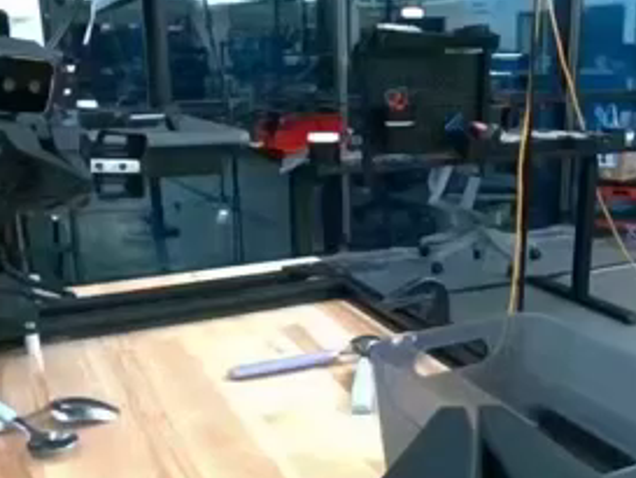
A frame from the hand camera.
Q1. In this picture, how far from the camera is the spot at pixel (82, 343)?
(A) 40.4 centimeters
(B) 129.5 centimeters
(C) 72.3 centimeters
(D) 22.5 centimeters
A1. (C)

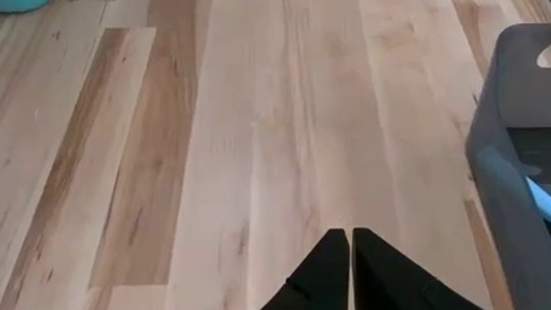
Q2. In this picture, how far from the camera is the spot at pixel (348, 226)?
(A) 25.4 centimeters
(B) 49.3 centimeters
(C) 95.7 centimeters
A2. (A)

